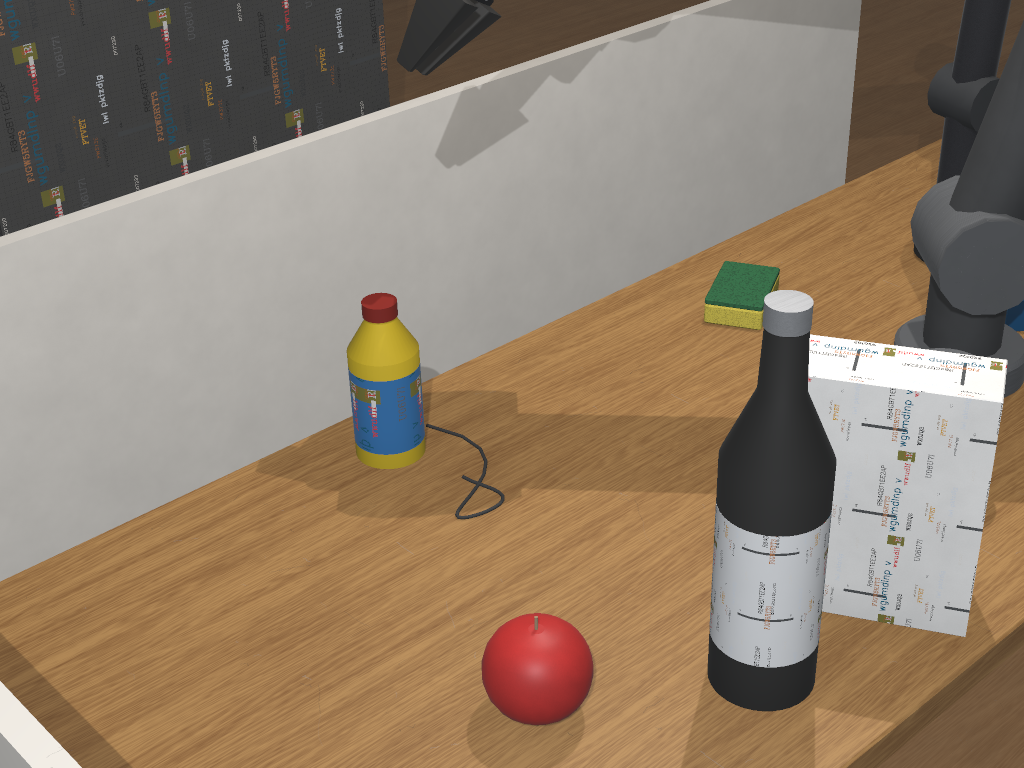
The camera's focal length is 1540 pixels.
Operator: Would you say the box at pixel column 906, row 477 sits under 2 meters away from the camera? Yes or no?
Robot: Yes.
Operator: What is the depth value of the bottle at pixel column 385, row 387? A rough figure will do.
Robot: 1.3 meters.
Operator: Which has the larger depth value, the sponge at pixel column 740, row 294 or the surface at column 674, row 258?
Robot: The surface at column 674, row 258.
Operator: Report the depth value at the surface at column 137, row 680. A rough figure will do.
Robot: 1.1 meters.
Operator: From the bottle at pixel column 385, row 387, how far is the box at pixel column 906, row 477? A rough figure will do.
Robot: 0.4 meters.
